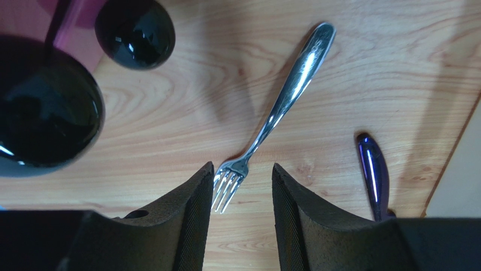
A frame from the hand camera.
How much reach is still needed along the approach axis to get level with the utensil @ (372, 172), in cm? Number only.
1.6

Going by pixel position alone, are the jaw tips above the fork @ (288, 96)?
no

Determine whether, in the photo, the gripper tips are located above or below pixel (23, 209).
above

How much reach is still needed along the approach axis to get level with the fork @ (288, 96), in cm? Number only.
3.3

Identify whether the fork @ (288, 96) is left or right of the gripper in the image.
right

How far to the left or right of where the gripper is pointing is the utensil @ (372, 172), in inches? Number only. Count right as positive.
3.8

